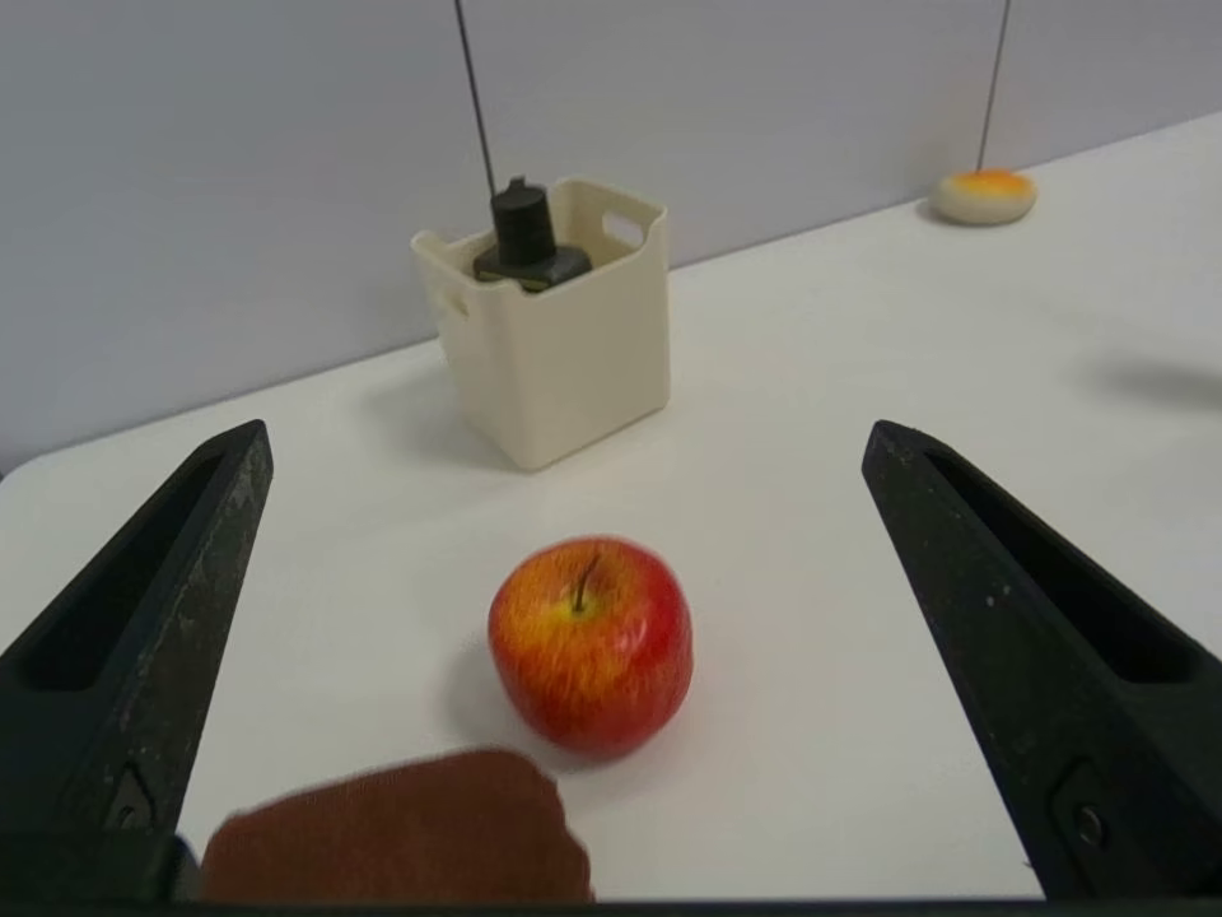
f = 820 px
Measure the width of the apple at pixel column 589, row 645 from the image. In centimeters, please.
That'd be about 7.4 centimeters.
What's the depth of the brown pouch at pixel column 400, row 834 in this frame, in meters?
It's 0.246 meters away.
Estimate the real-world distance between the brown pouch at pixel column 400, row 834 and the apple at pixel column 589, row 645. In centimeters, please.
approx 9.0 centimeters
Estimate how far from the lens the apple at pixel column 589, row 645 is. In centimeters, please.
It's roughly 29.0 centimeters from the lens.
